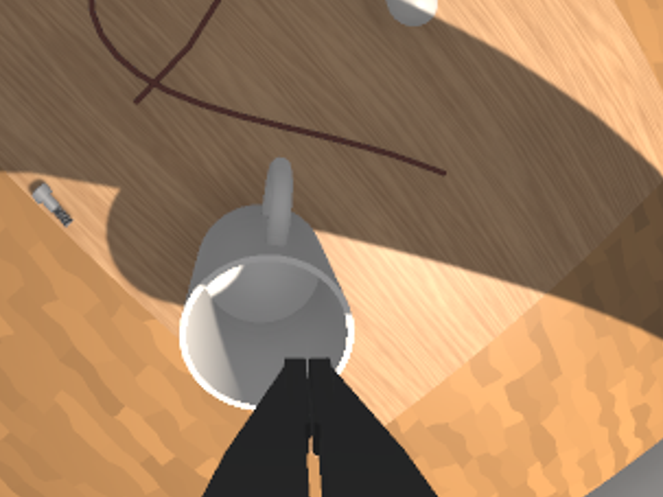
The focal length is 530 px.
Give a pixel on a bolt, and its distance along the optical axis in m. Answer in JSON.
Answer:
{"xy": [51, 204], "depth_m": 0.292}

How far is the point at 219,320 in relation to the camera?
12.52 inches

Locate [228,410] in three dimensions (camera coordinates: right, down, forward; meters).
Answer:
(-0.074, 0.119, 0.367)

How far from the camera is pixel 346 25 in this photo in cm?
29.9

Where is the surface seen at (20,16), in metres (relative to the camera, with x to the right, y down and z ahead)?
(-0.186, -0.147, 0.262)

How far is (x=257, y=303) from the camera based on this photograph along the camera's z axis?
339 mm

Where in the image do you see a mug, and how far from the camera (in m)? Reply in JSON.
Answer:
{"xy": [261, 298], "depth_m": 0.338}

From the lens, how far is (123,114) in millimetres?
293

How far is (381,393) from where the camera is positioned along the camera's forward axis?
37.9 centimetres

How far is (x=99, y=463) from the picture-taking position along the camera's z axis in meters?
0.37

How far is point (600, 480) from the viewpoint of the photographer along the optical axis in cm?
46.3

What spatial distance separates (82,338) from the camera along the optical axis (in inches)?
13.12
